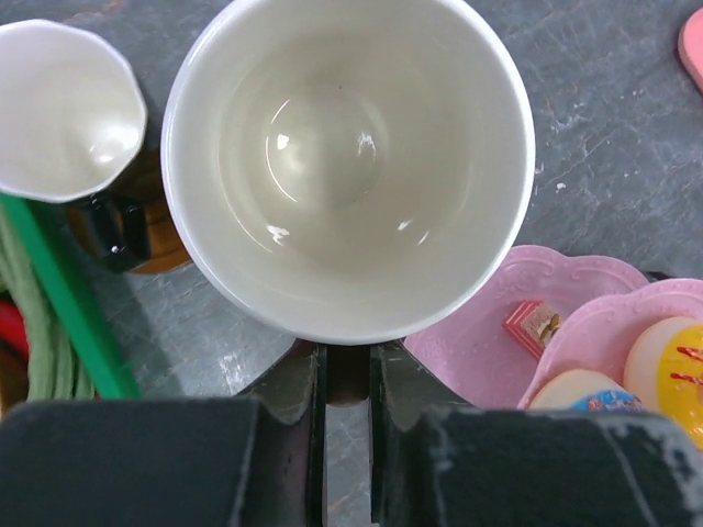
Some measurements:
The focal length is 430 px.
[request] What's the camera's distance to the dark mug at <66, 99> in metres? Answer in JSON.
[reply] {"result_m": 0.199}
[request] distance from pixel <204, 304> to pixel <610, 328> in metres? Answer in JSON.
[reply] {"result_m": 0.261}
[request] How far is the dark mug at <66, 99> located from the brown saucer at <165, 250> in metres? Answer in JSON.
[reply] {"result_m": 0.128}
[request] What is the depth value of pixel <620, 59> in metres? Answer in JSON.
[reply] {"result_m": 0.385}
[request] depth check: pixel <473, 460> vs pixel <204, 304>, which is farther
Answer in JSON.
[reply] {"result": "pixel <204, 304>"}
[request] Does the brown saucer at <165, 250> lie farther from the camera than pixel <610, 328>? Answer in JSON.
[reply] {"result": true}
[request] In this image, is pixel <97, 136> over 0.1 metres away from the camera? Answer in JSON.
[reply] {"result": true}
